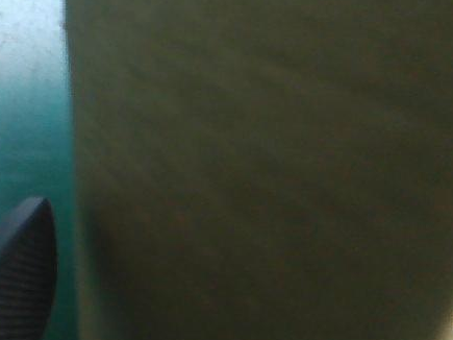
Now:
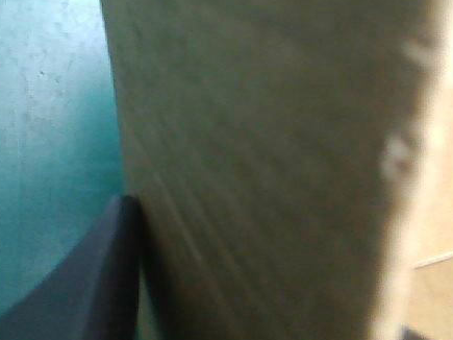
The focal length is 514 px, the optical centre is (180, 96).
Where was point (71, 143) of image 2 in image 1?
out of view
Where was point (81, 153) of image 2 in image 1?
[9, 141]
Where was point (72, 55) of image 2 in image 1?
[5, 36]
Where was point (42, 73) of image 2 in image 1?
out of view
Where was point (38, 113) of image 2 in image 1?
out of view
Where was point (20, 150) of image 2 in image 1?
out of view
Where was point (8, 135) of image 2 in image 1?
out of view
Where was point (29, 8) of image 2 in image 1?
out of view
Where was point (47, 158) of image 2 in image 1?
out of view
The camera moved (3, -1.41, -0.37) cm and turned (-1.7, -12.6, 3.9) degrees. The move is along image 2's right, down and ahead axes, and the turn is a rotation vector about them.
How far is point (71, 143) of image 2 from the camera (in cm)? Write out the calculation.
Same point in image 1: out of view, so can't triangulate
Estimated depth ~ 30.7 cm
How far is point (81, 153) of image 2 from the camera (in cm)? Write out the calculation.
Same point in image 1: (9, 141)
Lens distortion: small
With the camera's turn undone = (9, 141) rotated by (1.7, 12.6, -3.9) degrees = (131, 131)
Parallax in x = 131 - 81 = 50 px
Pixels from centre = 131 - 180 = -49 px
Depth = (focal length * move right - pixels from centre * move ahead) / parallax = (514 * 3 - (-49) * (-0.37)) / 50 = (1542 - 18.13) / 50 = 1523.87 / 50 = 30.5 cm
